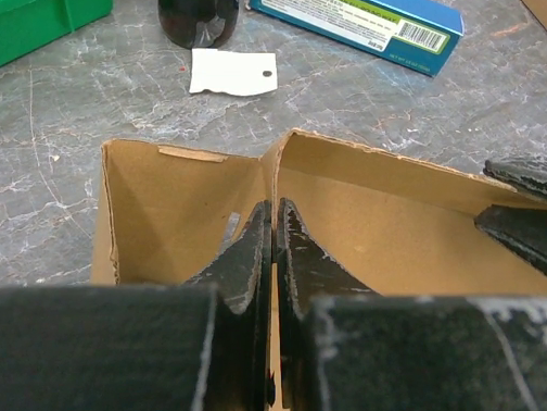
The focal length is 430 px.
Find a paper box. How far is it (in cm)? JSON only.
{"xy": [390, 214], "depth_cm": 18.8}
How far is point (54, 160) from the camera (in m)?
0.266
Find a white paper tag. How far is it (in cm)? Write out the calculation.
Location: (218, 71)
Opposite edges: (191, 70), (276, 76)
Size in the image = √((276 − 191)² + (76 − 70)²) = 85 px
True size ≈ 6.6 cm
Depth = focal length × true size ÷ size in the image = 430 × 6.6 ÷ 85 = 33.4 cm
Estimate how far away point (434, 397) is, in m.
0.029
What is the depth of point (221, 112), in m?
0.318
